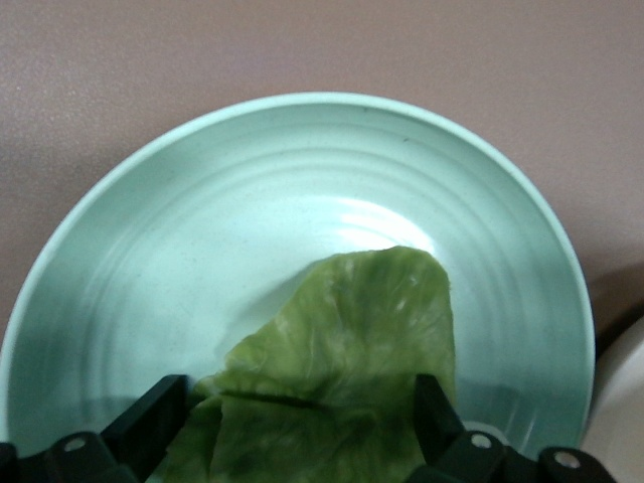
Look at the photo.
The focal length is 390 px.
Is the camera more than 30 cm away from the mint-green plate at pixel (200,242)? No.
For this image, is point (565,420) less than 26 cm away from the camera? Yes.
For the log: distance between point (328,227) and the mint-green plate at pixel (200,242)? About 4.4 cm.
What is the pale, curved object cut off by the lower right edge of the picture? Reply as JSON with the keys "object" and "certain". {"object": "a smooth, whitish rounded object, only partly visible", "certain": false}
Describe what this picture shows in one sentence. A black two-jawed gripper is positioned around a green lettuce-like leaf over a mint-green plate on a brownish-pink surface, with part of a pale rounded object at the right edge.
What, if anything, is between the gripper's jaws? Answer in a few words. A green leaf, like lettuce
